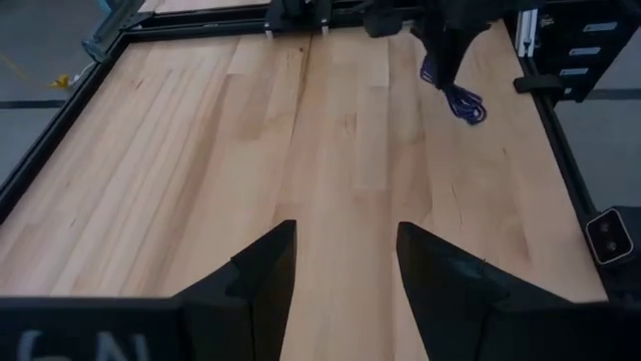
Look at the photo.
What's the camera's distance to the spot at <218, 20>?

663 millimetres.

Of the spot at <412, 315> and the spot at <121, 235>, which one is farther from the camera?

The spot at <121, 235>.

Roughly how far is the spot at <121, 235> from the spot at <338, 100> in the actual scene?

352 millimetres.

Depth to the spot at <494, 108>, please.

454 millimetres.

camera to the spot at <482, 202> distance pls

376 millimetres.

In three-dimensional space, how far apart are the spot at <494, 108> and the spot at <218, 20>?

551 millimetres.

